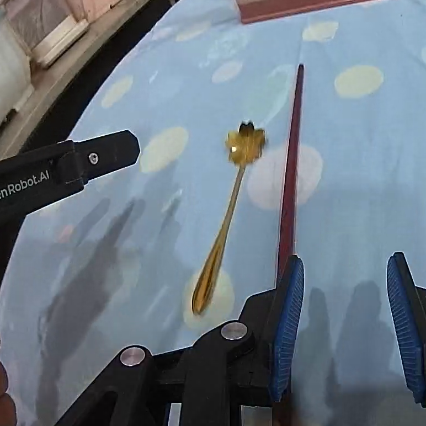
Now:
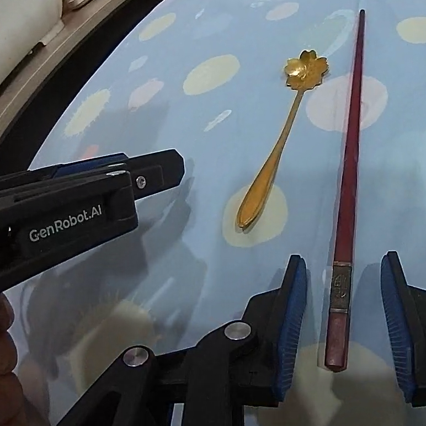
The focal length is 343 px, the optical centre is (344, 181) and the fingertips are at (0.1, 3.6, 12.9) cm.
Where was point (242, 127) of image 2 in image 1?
[193, 207]
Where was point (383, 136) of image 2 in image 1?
[317, 211]
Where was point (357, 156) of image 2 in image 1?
[292, 234]
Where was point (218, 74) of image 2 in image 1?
[170, 148]
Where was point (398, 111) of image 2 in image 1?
[332, 181]
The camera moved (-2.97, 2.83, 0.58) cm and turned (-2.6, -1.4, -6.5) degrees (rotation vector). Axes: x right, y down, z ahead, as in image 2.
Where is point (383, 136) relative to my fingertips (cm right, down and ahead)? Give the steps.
Match in image 1: (317, 211)
Lens distortion: small
Corrected for the turn = (317, 211) rotated by (2.6, 1.4, 6.5) degrees = (323, 193)
Parallax in x = 323 - 383 = -60 px
Pixels from centre = 323 - 344 = -21 px
Depth = (focal length · move right - pixels from centre · move ahead) / parallax = (343 · (-2.97) - (-21) · 0.58) / (-60) = (-1018.71 - (-12.18)) / (-60) = -1006.53 / (-60) = 16.8 cm
Right of the camera = (x - centre x) · depth / focal length = (383 - 344) · 16.8 / 343 = 1.9 cm
Down from the camera = (y - centre y) · depth / focal length = (136 - 181) · 16.8 / 343 = -2.2 cm
From the fingertips = (right, down, depth) - fingertips = (1.9, -2.2, 16.8) - (0.1, 3.6, 12.9) = (1.8, -5.8, 3.9) cm
Would closing now pinch that exact spot? no
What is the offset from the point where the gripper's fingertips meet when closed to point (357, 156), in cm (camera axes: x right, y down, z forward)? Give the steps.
Match in image 1: (292, 234)
Lens distortion: small
Corrected for the turn = (292, 234) rotated by (2.6, 1.4, 6.5) degrees = (296, 212)
Parallax in x = 296 - 357 = -61 px
Pixels from centre = 296 - 344 = -48 px
Depth = (focal length · move right - pixels from centre · move ahead) / parallax = (343 · (-2.97) - (-48) · 0.58) / (-61) = (-1018.71 - (-27.84)) / (-61) = -990.87 / (-61) = 16.2 cm
Right of the camera = (x - centre x) · depth / focal length = (357 - 344) · 16.2 / 343 = 0.6 cm
Down from the camera = (y - centre y) · depth / focal length = (156 - 181) · 16.2 / 343 = -1.2 cm
From the fingertips = (right, down, depth) - fingertips = (0.6, -1.2, 16.2) - (0.1, 3.6, 12.9) = (0.5, -4.8, 3.3) cm
Would closing now pinch that exact spot? no
